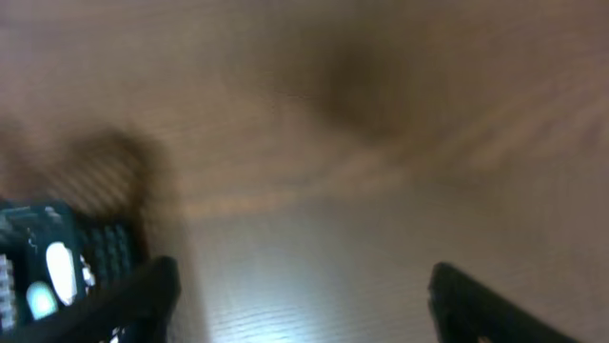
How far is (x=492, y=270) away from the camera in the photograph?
0.248 meters

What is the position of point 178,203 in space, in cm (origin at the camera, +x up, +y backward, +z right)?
(-2.9, -27.3, -10.9)

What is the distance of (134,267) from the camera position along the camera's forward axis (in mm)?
252

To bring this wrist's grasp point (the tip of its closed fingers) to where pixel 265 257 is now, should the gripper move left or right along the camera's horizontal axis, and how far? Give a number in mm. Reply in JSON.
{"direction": "left", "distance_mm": 30}

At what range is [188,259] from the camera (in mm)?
267

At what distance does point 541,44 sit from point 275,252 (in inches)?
11.45

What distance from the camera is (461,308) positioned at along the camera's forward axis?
8.3cm

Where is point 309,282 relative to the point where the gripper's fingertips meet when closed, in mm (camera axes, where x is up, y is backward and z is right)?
(-59, -163, 7)

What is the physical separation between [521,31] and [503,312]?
0.952 ft

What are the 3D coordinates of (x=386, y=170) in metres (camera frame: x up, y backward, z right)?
(0.000, -0.263, 0.072)

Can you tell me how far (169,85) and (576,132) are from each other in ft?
1.165

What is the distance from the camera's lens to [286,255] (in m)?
0.261

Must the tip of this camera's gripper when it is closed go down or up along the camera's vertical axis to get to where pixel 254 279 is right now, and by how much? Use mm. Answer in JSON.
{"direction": "down", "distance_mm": 58}

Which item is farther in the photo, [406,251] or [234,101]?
[234,101]

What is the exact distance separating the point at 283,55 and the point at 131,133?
15.7 cm

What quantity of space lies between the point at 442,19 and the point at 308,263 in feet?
0.799

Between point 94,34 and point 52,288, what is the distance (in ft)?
0.774

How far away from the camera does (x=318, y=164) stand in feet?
0.878

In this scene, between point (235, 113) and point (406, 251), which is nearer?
point (406, 251)

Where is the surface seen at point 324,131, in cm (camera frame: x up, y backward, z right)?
(3.4, -27.0, 2.0)

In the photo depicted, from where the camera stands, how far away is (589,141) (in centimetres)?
25.2

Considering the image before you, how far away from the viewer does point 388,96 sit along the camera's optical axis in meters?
0.269

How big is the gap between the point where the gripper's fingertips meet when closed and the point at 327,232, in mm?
168

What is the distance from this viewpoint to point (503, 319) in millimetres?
67
